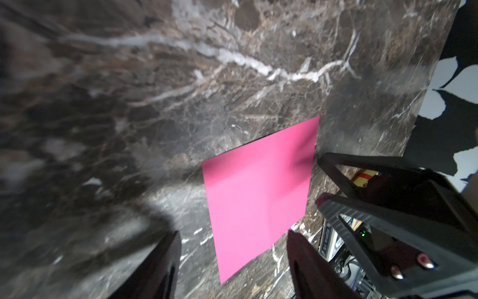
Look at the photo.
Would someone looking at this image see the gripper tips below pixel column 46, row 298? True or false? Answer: False.
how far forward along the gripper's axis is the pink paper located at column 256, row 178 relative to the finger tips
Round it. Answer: The gripper's remaining advance to be level with the pink paper located at column 256, row 178 is 4 centimetres.
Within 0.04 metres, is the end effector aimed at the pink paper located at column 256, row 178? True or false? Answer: True.
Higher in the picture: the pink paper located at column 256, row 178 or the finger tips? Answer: In the picture, the pink paper located at column 256, row 178 appears higher than the finger tips.
